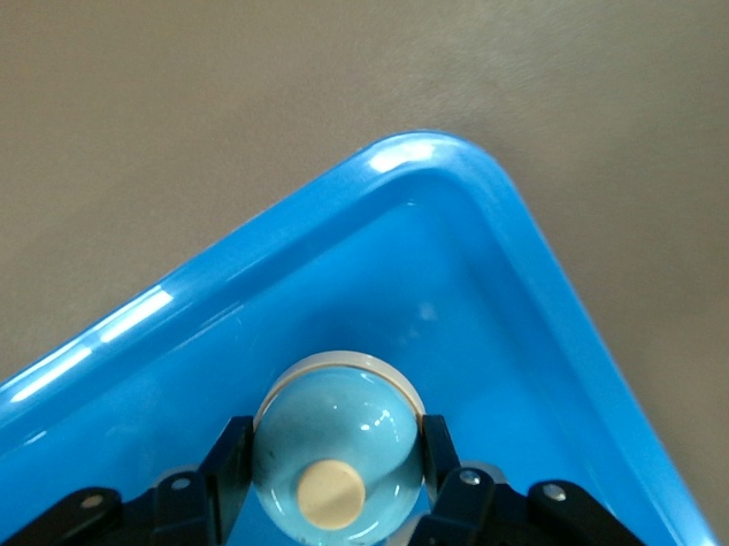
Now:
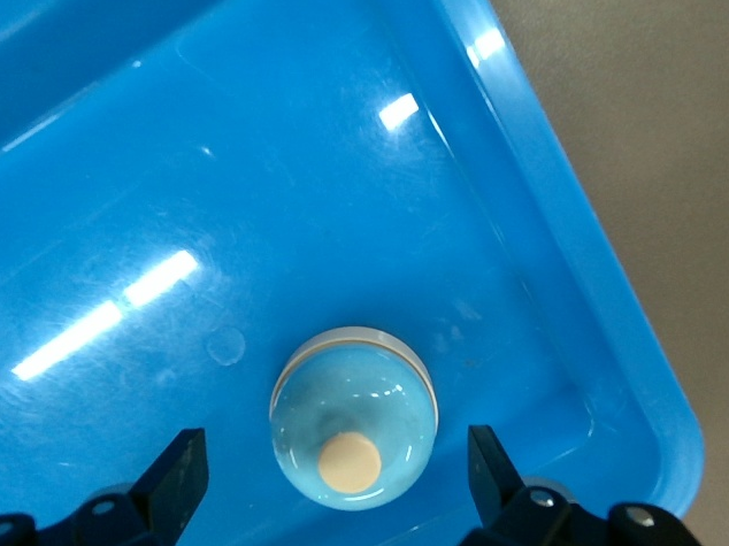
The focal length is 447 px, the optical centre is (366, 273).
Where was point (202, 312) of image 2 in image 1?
hidden
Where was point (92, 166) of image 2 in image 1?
[210, 391]
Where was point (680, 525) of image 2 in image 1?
on the gripper
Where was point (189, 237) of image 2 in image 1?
hidden
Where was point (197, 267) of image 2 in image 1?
hidden
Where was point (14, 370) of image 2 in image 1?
out of view
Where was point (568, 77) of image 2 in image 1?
[617, 295]
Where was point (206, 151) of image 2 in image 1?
hidden
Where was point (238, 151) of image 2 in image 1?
hidden
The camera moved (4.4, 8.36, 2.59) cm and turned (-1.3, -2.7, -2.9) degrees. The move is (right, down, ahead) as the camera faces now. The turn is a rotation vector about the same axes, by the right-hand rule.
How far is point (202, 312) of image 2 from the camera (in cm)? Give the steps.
Same point in image 1: hidden, so can't triangulate
Depth ~ 17.7 cm
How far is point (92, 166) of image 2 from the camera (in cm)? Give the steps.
Same point in image 1: (210, 391)
Lens distortion: small
Without the rotation = (210, 391) rotated by (1.3, 2.7, 2.9) degrees = (229, 371)
Disparity in y = 371 - 166 = 205 px
Pixels from centre = 371 - 273 = 98 px
Depth = (focal length * move down - pixels from centre * move ahead) / disparity = (447 * 8.36 - 98 * 2.59) / 205 = (3736.92 - 253.82) / 205 = 3483.1 / 205 = 17.0 cm
